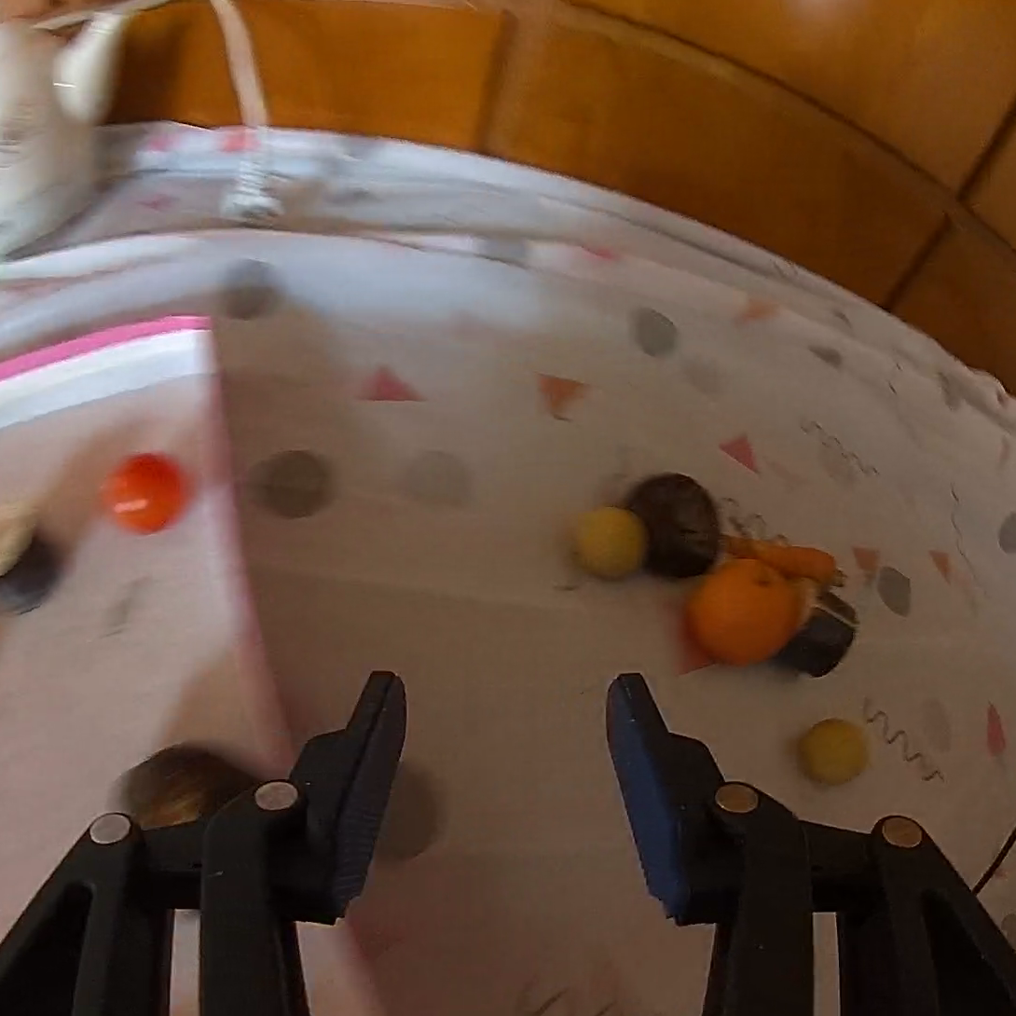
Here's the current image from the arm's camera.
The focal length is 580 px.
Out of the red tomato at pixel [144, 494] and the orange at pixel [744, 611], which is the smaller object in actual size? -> red tomato
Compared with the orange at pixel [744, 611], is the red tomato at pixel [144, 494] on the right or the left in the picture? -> left
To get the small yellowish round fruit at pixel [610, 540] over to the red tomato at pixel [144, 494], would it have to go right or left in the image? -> left
